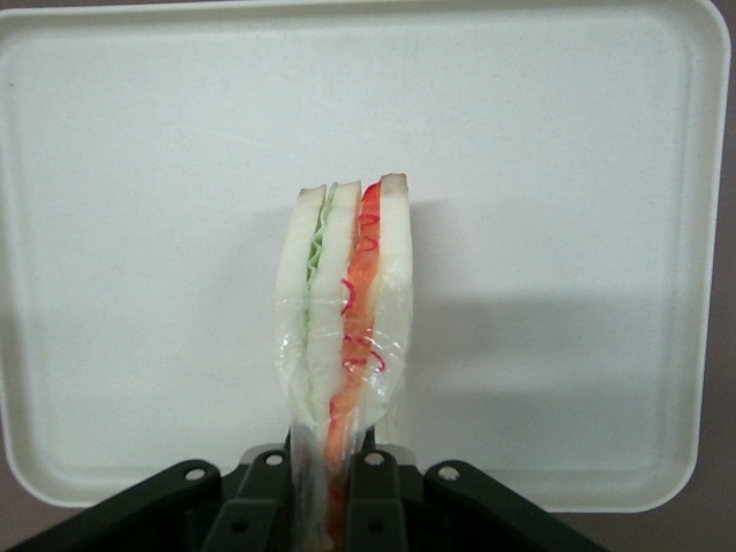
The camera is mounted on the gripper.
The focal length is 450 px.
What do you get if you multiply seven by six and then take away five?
You get 37, since seven times six is 42 and 42 minus five is 37.

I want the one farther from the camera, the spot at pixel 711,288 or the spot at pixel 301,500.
Probably the spot at pixel 711,288.

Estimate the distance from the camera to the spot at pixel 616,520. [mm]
The camera is 252 mm from the spot at pixel 616,520.

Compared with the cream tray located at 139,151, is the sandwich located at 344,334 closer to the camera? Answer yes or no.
yes

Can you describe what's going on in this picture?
A black two-fingered gripper is holding a sandwich in clear wrapping, with white bread and green and orange-red fillings. Behind it is a pale tray with rounded corners, resting on a brownish surface.

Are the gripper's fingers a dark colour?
Yes, they're black.

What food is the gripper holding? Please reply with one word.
Sandwich

